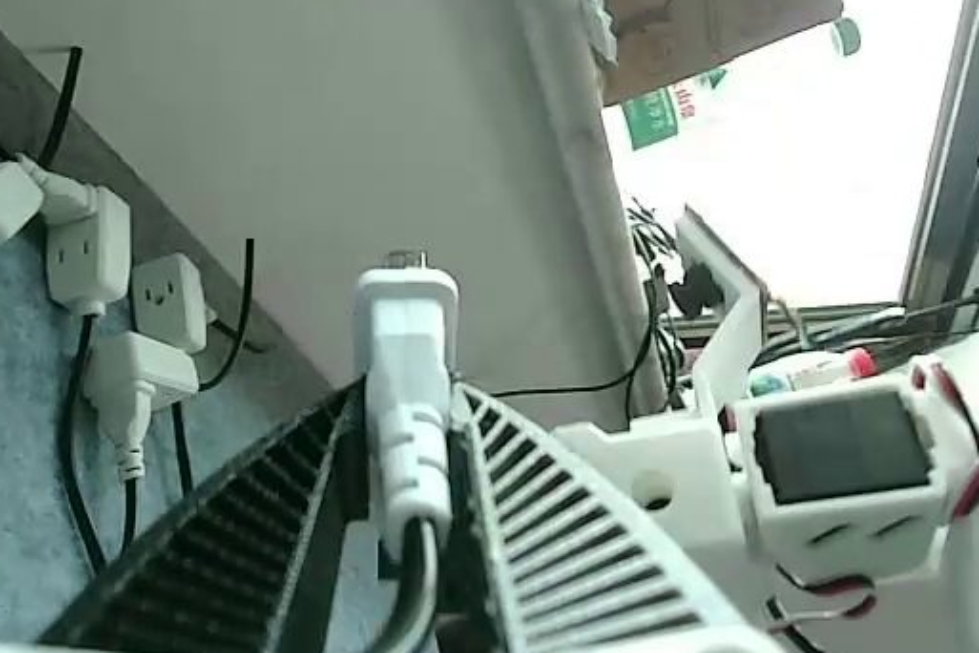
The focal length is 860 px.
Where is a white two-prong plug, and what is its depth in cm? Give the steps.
Position in the image: (401, 380)
Opposite edges: (367, 412), (449, 415)
Span in the image = sqrt((449 - 367)**2 + (415 - 412)**2) = 82 px
True span ~ 1.2 cm
Depth = focal length * true span / span in the image = 860 * 1.2 / 82 = 12.6 cm
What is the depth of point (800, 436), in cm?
20.3
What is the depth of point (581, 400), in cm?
81.7
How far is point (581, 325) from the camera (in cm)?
73.6
